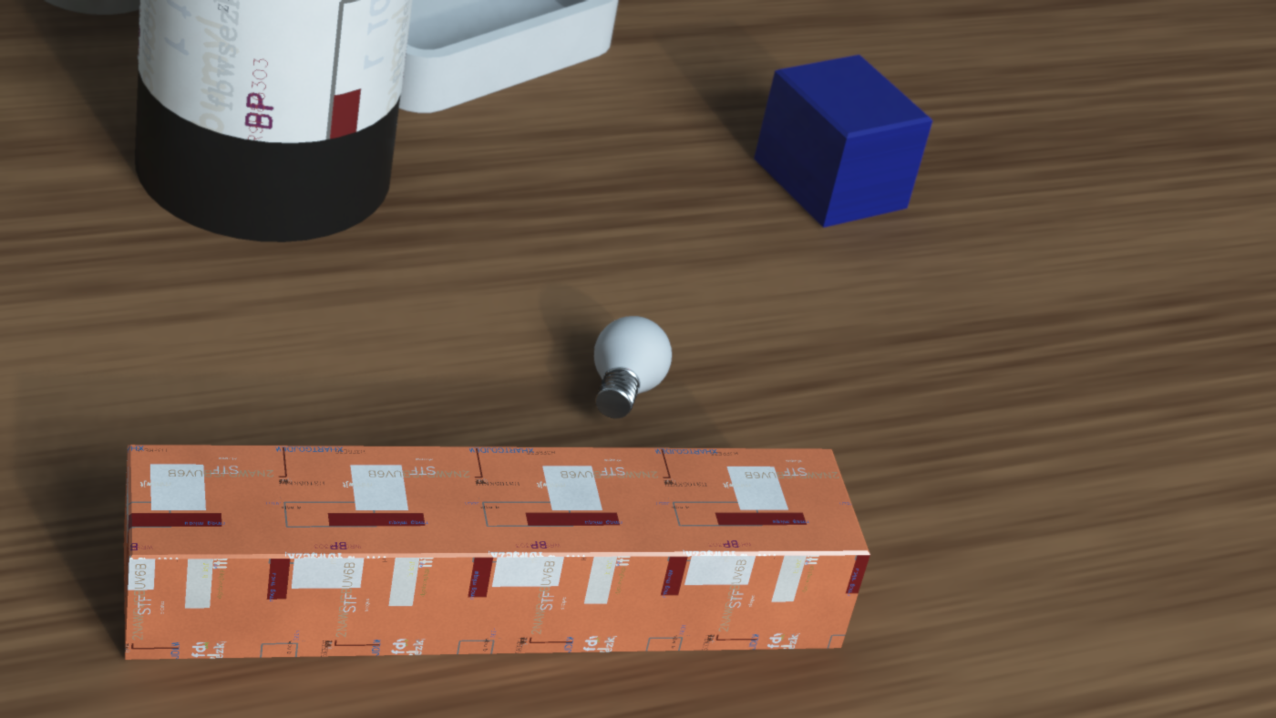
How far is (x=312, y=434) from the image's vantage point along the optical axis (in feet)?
2.271

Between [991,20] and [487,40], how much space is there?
9.54 inches

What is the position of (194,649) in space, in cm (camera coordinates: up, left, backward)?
(-7.7, 11.8, -61.1)

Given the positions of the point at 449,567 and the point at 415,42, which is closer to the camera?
the point at 449,567

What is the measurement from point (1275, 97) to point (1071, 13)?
0.093 m

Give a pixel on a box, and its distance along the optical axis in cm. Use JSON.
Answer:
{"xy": [484, 550], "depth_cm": 60.9}

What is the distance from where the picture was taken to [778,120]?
2.731 ft

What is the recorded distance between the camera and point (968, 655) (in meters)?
0.664

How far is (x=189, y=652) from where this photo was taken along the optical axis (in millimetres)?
611

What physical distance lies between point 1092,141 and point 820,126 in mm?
148

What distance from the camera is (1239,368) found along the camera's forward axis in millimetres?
800

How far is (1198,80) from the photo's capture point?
958 millimetres

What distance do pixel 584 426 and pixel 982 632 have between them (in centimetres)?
13.9

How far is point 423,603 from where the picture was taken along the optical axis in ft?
2.018

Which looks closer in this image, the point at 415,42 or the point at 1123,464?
the point at 1123,464

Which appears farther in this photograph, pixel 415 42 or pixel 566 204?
pixel 415 42

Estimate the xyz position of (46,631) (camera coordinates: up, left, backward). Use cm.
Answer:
(-7.3, 15.8, -61.3)

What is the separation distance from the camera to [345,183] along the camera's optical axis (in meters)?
0.763
